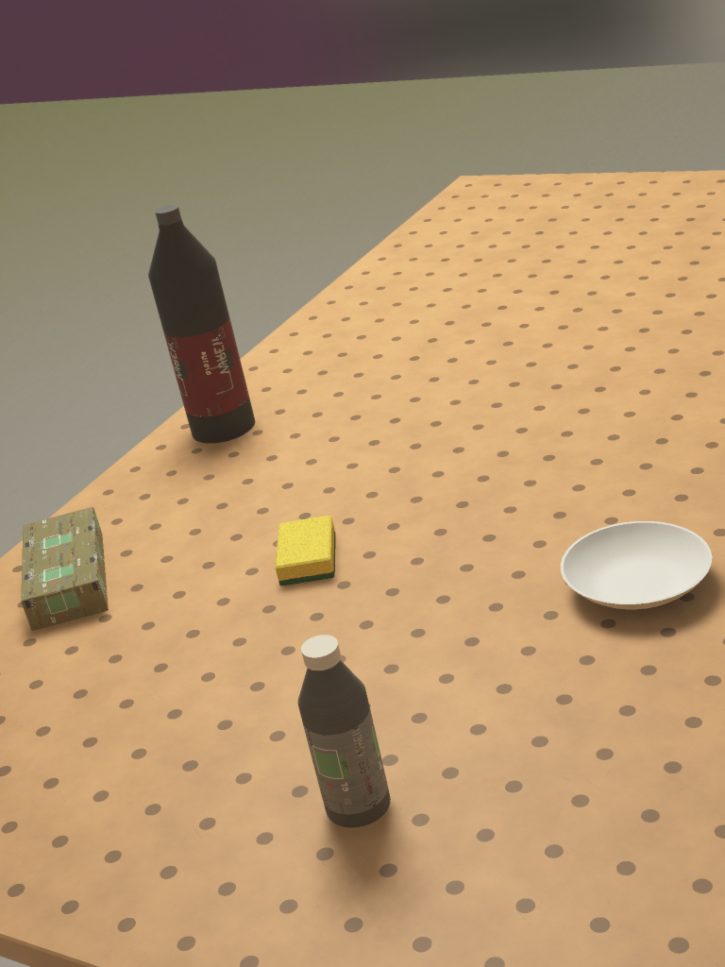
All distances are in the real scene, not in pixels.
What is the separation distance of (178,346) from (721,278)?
0.80m

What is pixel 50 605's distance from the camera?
1.52 meters

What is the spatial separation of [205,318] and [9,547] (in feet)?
4.81

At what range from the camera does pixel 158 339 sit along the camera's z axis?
3.99 m

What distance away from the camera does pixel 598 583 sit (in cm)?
140.2

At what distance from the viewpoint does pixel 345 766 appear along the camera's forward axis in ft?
3.72

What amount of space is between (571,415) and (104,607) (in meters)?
0.62

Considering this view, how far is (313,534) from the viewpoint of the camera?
1.54 metres

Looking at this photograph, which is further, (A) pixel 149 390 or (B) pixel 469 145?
(B) pixel 469 145

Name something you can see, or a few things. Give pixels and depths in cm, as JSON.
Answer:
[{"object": "bottle", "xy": [341, 737], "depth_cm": 111.9}, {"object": "box", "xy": [63, 568], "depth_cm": 155.1}]

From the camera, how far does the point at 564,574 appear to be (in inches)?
54.38

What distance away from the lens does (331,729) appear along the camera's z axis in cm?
111.5

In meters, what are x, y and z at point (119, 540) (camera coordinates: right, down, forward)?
(-0.291, 0.068, 1.668)

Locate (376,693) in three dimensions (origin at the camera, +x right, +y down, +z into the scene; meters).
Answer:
(0.013, 0.199, 1.319)

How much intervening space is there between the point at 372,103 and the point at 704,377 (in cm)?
441.8

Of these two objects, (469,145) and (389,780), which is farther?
(469,145)

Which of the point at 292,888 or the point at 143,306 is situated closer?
the point at 292,888

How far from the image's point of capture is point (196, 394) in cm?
181.8
